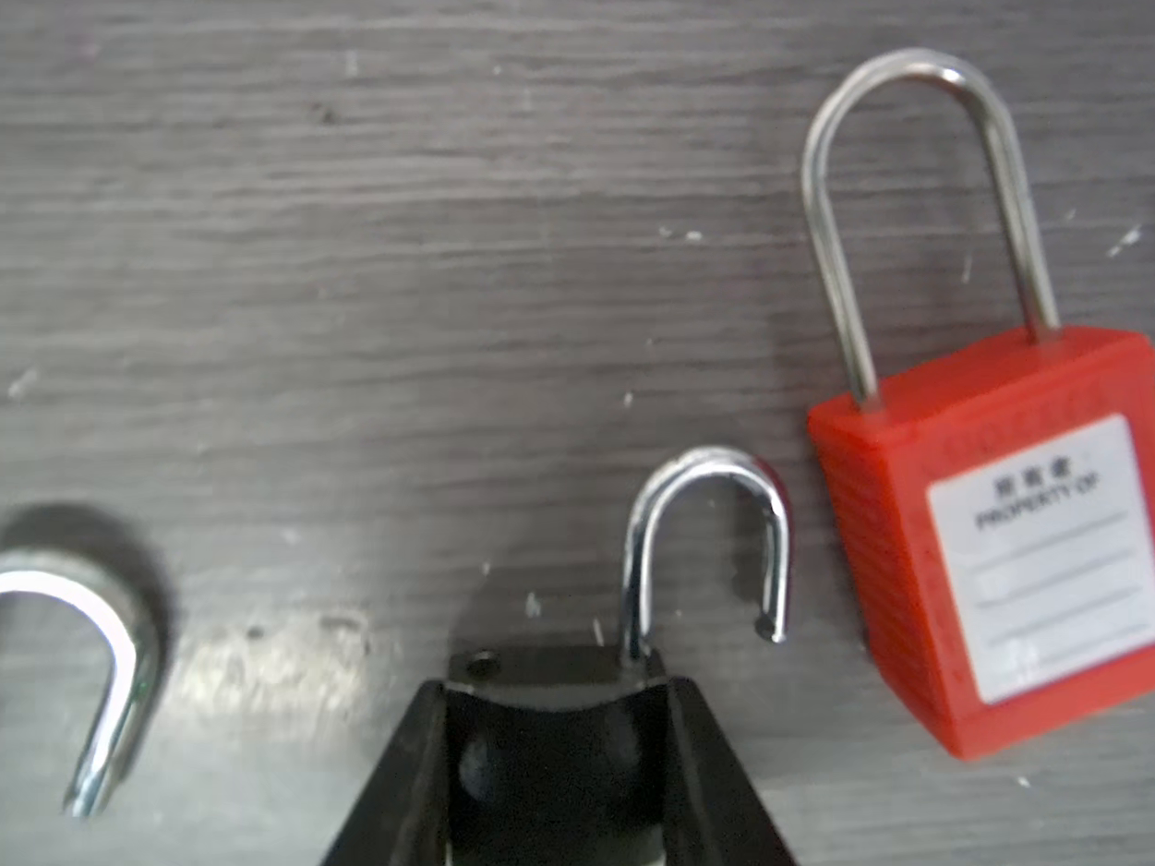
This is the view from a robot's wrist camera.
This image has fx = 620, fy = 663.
Query: Taking the top-left corner as the origin, which would have the minimum y pixel coordinate, the shackle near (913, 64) or the red padlock?
Result: the shackle
Query: If the robot was trying to centre the shackle, did its aim overshoot to the right?
Result: no
Query: If the shackle gets towed away from the middle of the image, which side goes last, right or left?
Result: left
